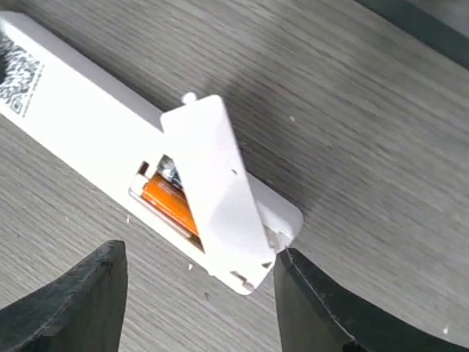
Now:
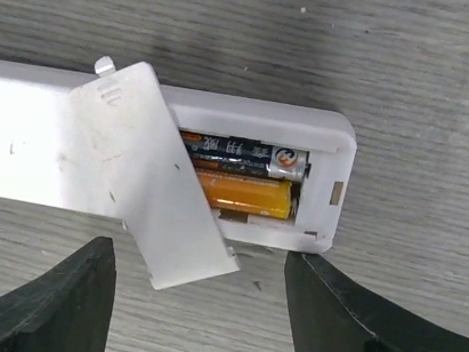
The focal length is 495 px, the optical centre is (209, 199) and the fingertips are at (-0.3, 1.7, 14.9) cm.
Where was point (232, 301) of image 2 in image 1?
[185, 301]
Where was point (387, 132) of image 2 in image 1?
[325, 218]
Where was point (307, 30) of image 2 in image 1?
[291, 132]
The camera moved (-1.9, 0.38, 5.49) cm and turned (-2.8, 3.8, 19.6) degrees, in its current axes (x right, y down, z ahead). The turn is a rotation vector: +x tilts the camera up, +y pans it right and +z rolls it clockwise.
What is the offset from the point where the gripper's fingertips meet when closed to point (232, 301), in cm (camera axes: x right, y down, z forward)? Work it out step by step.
In image 1: (185, 301)
Lens distortion: small
Without the rotation = (185, 301) rotated by (2.8, -3.8, -19.6) degrees = (184, 284)
Parallax in x = 184 − 232 = -48 px
Pixels from centre = 184 − 209 = -25 px
Depth = (focal length × move right − pixels from centre × move ahead) ÷ parallax = (495 × (-1.9) − (-25) × 5.49) ÷ (-48) = (-940.5 − (-137.25)) ÷ (-48) = -803.25 ÷ (-48) = 16.7 cm
Right of the camera = (x − centre x) × depth ÷ focal length = (232 − 209) × 16.7 ÷ 495 = 0.8 cm
Down from the camera = (y − centre y) × depth ÷ focal length = (301 − 199) × 16.7 ÷ 495 = 3.4 cm
From the fingertips = (right, down, depth) − fingertips = (0.8, 3.4, 16.7) − (-0.3, 1.7, 14.9) = (1.1, 1.7, 1.8) cm
Would the fingertips close on that exact spot? no
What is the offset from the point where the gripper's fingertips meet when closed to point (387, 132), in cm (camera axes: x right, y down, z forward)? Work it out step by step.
In image 1: (325, 218)
Lens distortion: small
Without the rotation = (325, 218) rotated by (2.8, -3.8, -19.6) degrees = (287, 160)
Parallax in x = 287 − 387 = -100 px
Pixels from centre = 287 − 209 = 78 px
Depth = (focal length × move right − pixels from centre × move ahead) ÷ parallax = (495 × (-1.9) − 78 × 5.49) ÷ (-100) = (-940.5 − 428.22) ÷ (-100) = -1368.72 ÷ (-100) = 13.7 cm
Right of the camera = (x − centre x) × depth ÷ focal length = (387 − 209) × 13.7 ÷ 495 = 4.9 cm
Down from the camera = (y − centre y) × depth ÷ focal length = (132 − 199) × 13.7 ÷ 495 = -1.9 cm
From the fingertips = (right, down, depth) − fingertips = (4.9, -1.9, 13.7) − (-0.3, 1.7, 14.9) = (5.2, -3.6, -1.2) cm
Would the fingertips close on that exact spot? no
